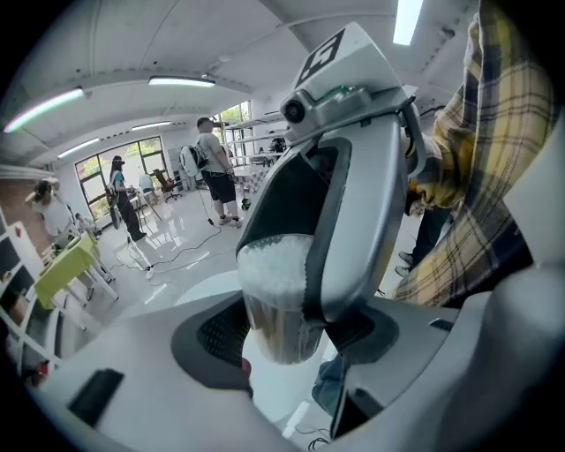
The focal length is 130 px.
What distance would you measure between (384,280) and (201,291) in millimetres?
1542

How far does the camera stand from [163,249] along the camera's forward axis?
162.5 centimetres

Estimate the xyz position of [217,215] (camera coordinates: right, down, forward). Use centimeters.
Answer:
(-130.6, -18.5, 249.0)

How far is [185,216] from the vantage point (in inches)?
101.77

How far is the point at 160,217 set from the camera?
8.327 feet

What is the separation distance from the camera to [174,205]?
3367mm

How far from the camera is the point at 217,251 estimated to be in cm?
159.3

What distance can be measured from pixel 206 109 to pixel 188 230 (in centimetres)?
406.3

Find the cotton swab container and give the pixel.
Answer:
(274, 283)

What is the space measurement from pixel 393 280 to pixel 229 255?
1.844 metres

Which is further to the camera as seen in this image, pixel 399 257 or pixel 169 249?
pixel 169 249

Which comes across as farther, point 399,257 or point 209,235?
point 209,235

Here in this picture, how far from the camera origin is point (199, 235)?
6.326ft

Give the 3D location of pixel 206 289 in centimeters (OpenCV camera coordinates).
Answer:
(-28.4, 23.6, 42.4)

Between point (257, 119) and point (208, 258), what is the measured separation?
3036mm

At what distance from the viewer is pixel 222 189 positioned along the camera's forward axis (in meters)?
1.800

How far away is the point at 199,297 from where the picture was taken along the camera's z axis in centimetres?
38.1
